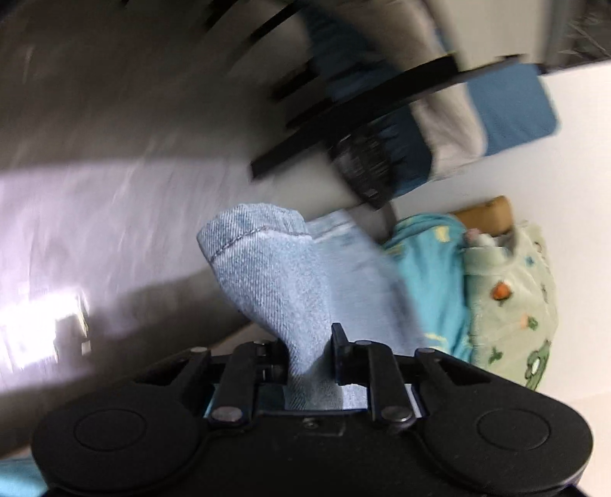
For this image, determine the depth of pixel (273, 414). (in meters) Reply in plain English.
From the viewpoint of this photo, pixel (273, 414) is 0.059 m away.

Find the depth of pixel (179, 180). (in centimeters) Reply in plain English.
Seen from the camera, pixel (179, 180) lies at a depth of 56.1 cm.

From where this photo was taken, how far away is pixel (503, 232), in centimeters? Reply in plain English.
Looking through the camera, pixel (503, 232) is about 85.1 cm away.

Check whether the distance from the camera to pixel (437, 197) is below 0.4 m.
No

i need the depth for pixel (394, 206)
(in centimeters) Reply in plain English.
The estimated depth of pixel (394, 206) from the camera is 123.3 cm.

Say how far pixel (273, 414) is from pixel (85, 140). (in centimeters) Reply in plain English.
In the real scene, pixel (273, 414) and pixel (85, 140) are separated by 59.8 cm, point to point.

